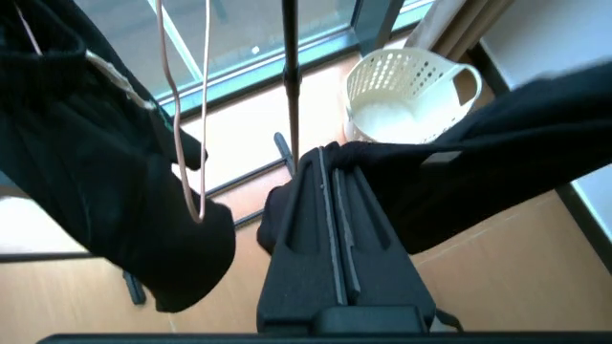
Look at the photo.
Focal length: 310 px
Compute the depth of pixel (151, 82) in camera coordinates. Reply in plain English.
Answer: It's about 1.25 meters away.
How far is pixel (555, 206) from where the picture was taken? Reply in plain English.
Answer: About 1.29 meters from the camera.
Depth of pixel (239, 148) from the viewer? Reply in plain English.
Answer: The camera is 1.34 meters from pixel (239, 148).
